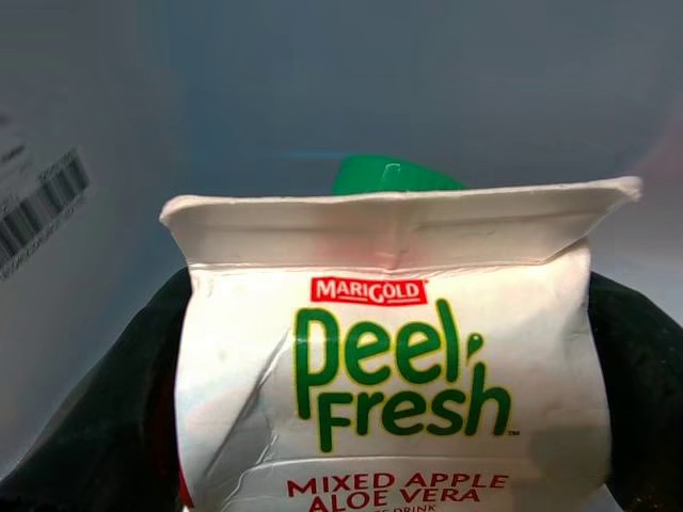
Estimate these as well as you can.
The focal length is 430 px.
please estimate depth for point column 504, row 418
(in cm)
approx. 6.3 centimetres
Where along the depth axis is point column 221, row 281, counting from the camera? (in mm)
approx. 67 millimetres
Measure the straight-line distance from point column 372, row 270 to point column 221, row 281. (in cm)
approx. 2.4 centimetres
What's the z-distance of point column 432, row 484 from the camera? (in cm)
approx. 6.7 centimetres
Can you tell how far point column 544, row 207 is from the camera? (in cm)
approx. 6.0 centimetres
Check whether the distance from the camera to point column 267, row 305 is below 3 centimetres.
no
